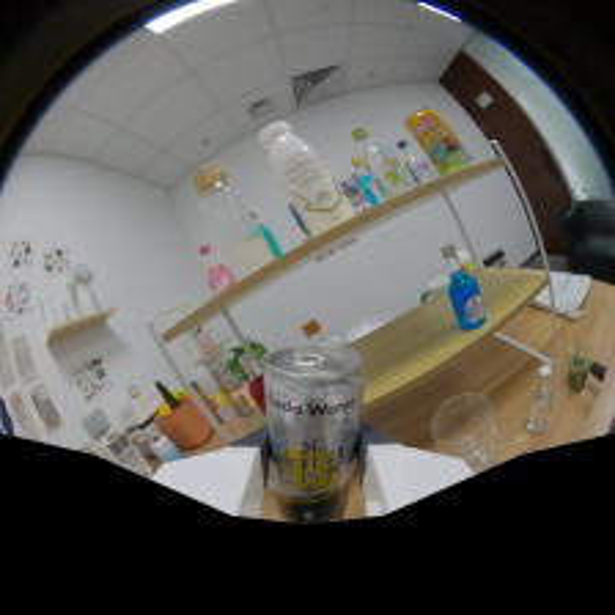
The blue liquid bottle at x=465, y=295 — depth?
approximately 22.1cm
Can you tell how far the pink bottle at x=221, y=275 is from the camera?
approximately 34.7cm
